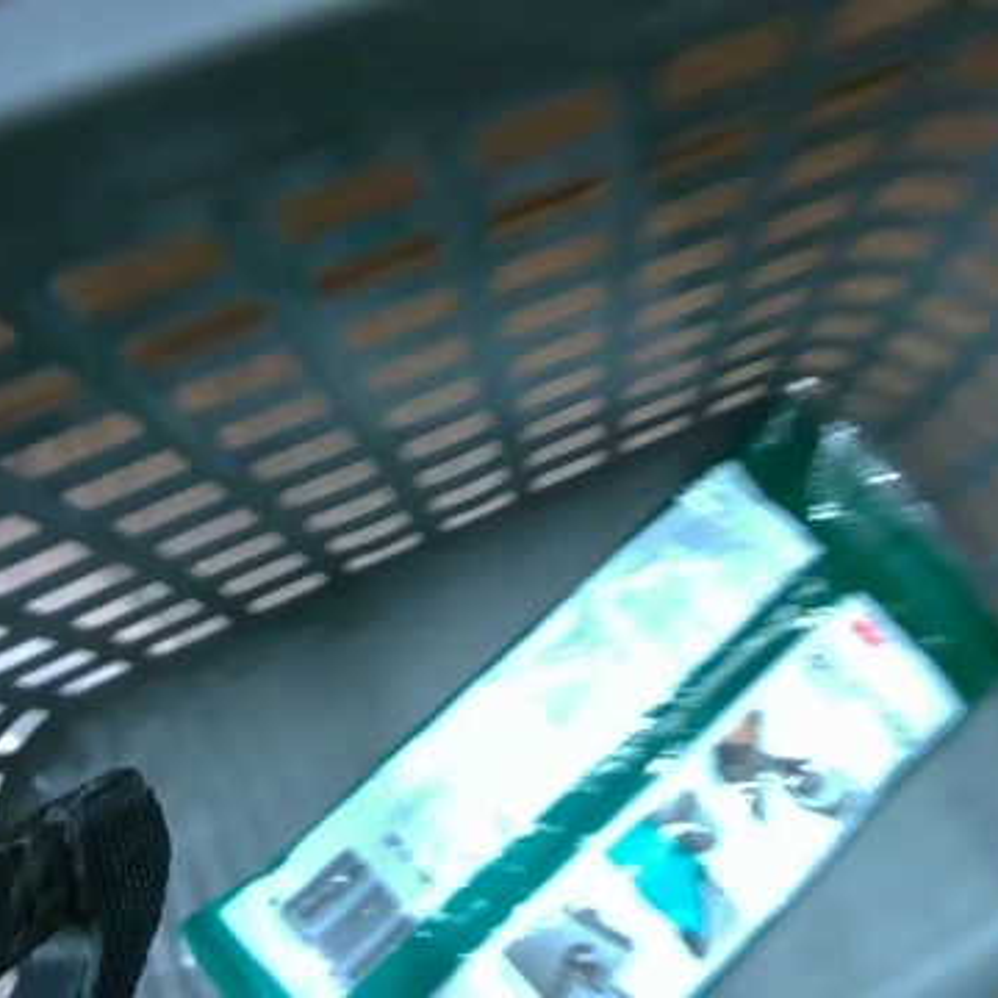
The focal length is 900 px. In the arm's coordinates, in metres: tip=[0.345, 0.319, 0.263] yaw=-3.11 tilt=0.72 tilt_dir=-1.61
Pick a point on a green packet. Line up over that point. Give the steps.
Green packet: pixel (583, 835)
Spot straight below the gripper: (588, 766)
Gap right in the picture ≈ -0.001 m
Gap up in the picture ≈ -0.024 m
Picture right, in the arm's axes = (cos(yaw), sin(yaw)) = (cos(-3.11), sin(-3.11)) = (-1.000, -0.032)
Picture up, in the arm's axes = (-sin(yaw), cos(yaw)) = (0.032, -1.000)
Move = gap right · picture right + gap up · picture up = -0.001 · (-1.000, -0.032) + (-0.024) · (0.032, -1.000) = (0.000, 0.024) m
Goal = tip + move = (0.345, 0.319) + (0.000, 0.024) = (0.345, 0.343) m
Length of the move = √(0.000² + 0.024²) = 0.024 m
Lined up before moving (within 0.02 m)? 0.024 ≥ 0.02, so no
